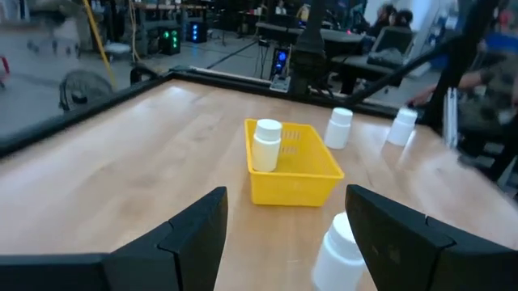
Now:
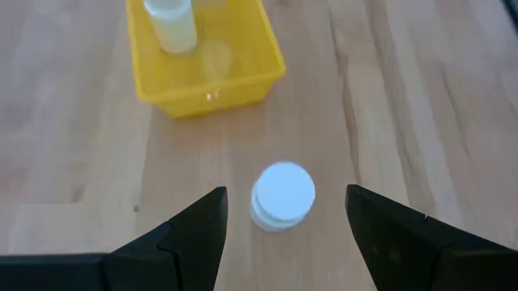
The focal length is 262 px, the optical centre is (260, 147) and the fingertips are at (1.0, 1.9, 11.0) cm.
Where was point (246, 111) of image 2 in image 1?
[308, 212]
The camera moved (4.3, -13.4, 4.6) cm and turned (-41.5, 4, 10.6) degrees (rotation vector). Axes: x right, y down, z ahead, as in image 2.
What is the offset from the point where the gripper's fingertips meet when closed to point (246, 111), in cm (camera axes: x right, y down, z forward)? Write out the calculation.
Same point in image 1: (308, 212)
Lens distortion: small
Corrected for the turn = (308, 212) rotated by (41.5, -4, -10.6) degrees = (285, 2)
Parallax in y = 2 - 111 = -109 px
Pixels from centre = 2 - 147 = -145 px
Depth = (focal length * move down - pixels from centre * move ahead) / parallax = (262 * (-13.4) - (-145) * 4.6) / (-109) = (-3510.8 - (-667)) / (-109) = -2843.8 / (-109) = 26.1 cm
Right of the camera = (x - centre x) * depth / focal length = (246 - 260) * 26.1 / 262 = -1.4 cm
Down from the camera = (y - centre y) * depth / focal length = (111 - 147) * 26.1 / 262 = -3.6 cm
From the fingertips = (right, down, depth) - fingertips = (-1.4, -3.6, 26.1) - (1.0, 1.9, 11.0) = (-2.4, -5.5, 15.1) cm
Between the fingers? no
